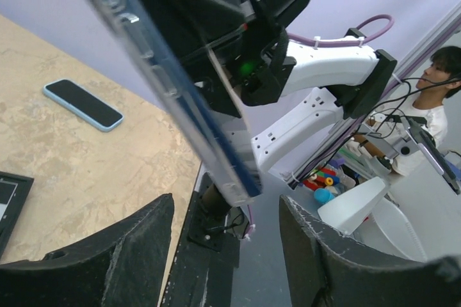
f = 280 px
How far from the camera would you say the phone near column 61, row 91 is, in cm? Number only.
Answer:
56.6
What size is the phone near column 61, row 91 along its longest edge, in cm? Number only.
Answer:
15.7
